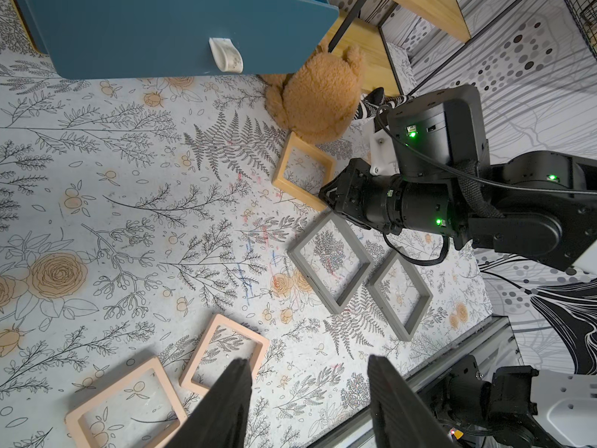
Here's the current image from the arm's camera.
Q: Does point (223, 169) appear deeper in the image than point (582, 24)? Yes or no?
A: No
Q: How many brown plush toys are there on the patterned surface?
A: There is one brown plush toy.
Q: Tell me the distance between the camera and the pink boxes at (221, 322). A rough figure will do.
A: About 27 cm
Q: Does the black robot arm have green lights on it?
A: Yes, small green lights are glowing on the arm.
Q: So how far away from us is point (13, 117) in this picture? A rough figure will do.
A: About 25 cm
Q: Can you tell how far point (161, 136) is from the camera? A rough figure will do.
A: About 31 cm
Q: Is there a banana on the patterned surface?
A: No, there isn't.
